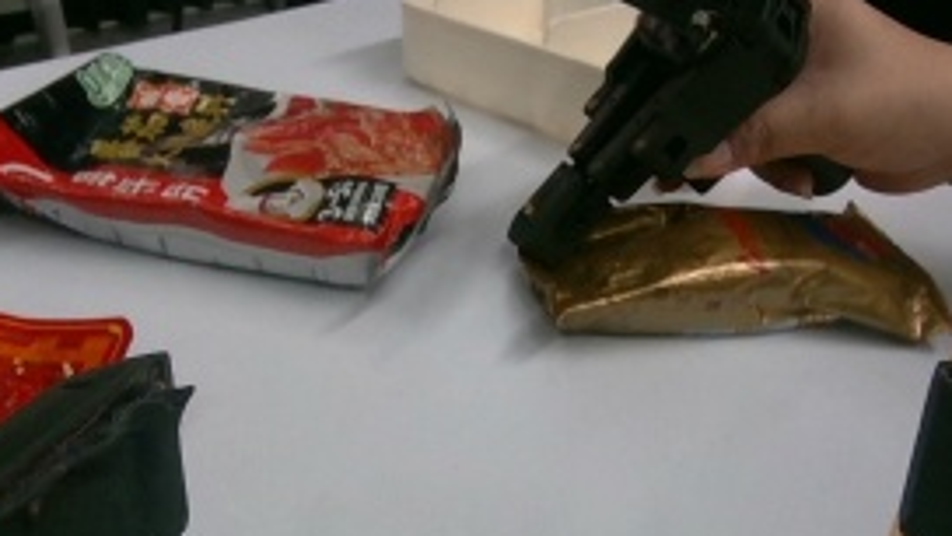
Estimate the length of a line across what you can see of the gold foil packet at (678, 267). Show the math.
Real size ~ 17.5 cm
Opposite edges: (526, 263), (929, 274)
Size in the image = sqrt((929 - 526)**2 + (274 - 263)**2) = 403 px
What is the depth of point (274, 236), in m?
0.284
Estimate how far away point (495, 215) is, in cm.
37.1
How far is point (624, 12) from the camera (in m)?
0.460
